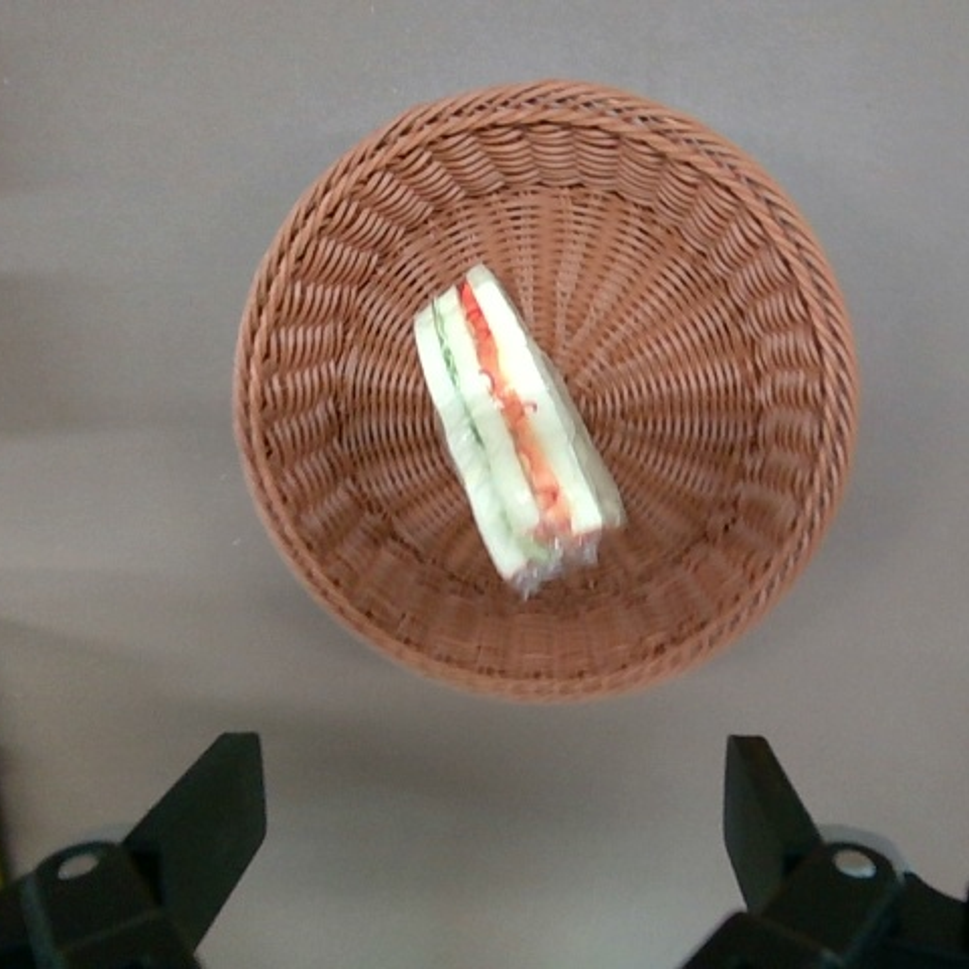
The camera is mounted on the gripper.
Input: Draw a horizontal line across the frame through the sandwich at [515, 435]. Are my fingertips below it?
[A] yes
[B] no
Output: [A] yes
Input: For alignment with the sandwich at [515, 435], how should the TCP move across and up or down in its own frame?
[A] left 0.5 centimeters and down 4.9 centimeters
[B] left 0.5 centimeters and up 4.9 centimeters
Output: [B] left 0.5 centimeters and up 4.9 centimeters
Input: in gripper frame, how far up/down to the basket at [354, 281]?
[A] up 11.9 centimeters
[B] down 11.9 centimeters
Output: [A] up 11.9 centimeters
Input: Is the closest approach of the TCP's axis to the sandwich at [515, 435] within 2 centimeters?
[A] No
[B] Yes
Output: [A] No
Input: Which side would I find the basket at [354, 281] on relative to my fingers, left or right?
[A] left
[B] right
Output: [A] left
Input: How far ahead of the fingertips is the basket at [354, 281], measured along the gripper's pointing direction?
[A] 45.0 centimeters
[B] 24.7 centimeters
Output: [B] 24.7 centimeters
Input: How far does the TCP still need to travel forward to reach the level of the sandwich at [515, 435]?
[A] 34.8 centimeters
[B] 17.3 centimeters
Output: [B] 17.3 centimeters
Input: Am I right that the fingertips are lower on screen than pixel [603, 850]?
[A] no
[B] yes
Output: [A] no
